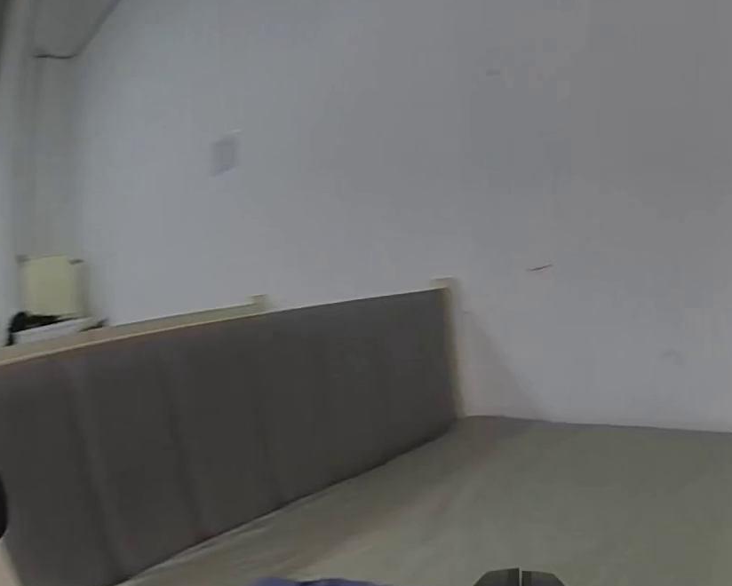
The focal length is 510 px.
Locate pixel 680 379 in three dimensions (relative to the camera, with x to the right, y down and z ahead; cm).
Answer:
(70.2, 18.6, 97.2)

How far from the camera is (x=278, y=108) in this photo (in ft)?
6.22

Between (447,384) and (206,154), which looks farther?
(206,154)

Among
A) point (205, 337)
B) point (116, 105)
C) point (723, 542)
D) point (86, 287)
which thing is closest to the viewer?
point (723, 542)

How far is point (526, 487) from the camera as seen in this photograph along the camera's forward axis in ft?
2.66

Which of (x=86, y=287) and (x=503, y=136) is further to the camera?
(x=86, y=287)

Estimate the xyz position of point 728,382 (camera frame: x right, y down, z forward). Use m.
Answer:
(0.782, 0.181, 0.890)

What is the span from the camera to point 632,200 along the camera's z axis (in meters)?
1.03

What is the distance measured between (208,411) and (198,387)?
44 mm

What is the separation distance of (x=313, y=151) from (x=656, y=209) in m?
1.17

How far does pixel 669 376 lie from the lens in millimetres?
989

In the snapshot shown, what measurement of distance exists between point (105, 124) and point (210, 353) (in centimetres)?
331.1

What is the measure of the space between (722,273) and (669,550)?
2.191ft

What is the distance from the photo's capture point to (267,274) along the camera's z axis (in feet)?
6.52

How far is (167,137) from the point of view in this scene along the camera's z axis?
2569mm

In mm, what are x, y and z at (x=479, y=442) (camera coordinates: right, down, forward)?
(254, 344, 1107)

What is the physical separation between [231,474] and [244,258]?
53.92 inches

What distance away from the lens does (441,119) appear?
4.556 feet

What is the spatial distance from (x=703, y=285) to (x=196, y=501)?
1092 mm

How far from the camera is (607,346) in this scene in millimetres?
1096

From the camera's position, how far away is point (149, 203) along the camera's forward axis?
108.43 inches

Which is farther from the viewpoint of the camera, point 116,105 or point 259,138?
point 116,105

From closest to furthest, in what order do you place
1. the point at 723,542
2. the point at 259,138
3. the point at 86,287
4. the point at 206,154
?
the point at 723,542, the point at 259,138, the point at 206,154, the point at 86,287
